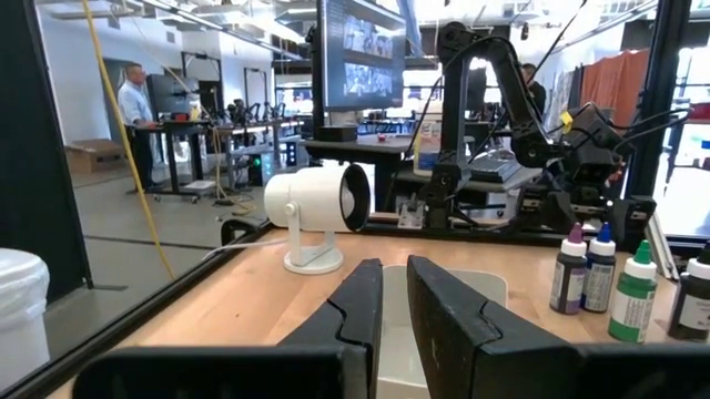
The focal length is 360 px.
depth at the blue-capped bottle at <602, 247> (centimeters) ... 46
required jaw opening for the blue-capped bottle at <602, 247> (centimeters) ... 3
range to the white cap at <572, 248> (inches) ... 18
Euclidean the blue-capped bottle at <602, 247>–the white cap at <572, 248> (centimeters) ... 4
